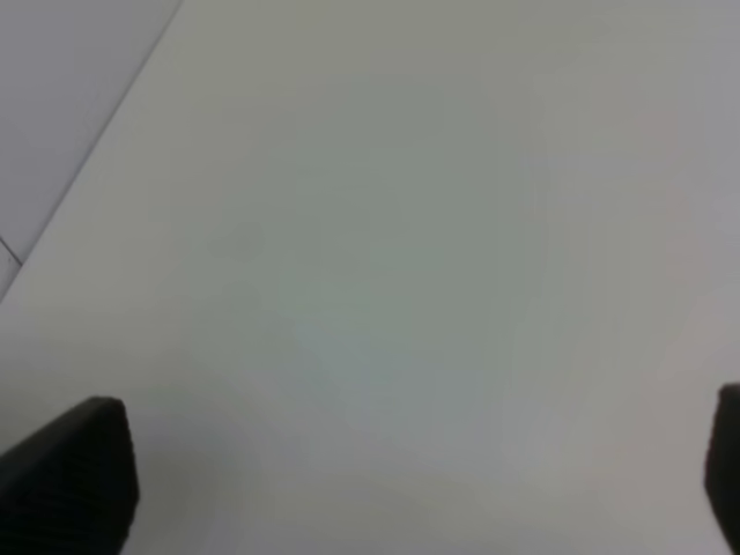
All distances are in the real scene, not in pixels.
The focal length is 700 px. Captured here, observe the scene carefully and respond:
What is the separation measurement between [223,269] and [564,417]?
19.8 cm

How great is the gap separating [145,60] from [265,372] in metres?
0.314

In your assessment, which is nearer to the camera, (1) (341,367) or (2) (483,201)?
(1) (341,367)

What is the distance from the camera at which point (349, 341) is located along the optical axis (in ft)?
1.188

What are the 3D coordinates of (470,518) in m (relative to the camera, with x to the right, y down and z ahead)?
(0.043, 0.105, 0.302)

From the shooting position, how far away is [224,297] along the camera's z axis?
383 mm

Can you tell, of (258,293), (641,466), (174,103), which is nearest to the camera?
(641,466)

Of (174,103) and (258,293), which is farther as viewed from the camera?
(174,103)

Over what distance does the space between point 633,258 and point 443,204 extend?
0.112 meters

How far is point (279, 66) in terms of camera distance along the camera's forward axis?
52.4 cm

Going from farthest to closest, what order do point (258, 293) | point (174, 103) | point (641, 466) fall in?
point (174, 103)
point (258, 293)
point (641, 466)

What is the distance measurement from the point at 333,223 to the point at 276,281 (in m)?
0.053

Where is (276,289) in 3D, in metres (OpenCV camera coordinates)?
(-0.050, 0.009, 0.386)

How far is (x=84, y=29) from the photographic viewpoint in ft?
1.602

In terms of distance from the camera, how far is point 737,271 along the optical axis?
38.6 cm

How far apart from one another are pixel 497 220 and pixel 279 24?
266 millimetres

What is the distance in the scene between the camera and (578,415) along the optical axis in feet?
1.093

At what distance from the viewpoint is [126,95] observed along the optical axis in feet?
1.679

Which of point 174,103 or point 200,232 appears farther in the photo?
point 174,103

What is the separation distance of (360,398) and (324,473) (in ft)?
0.135

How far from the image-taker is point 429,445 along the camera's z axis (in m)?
0.324

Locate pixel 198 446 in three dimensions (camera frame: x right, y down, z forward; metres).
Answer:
(-0.079, 0.080, 0.327)

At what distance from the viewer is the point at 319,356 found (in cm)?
35.7
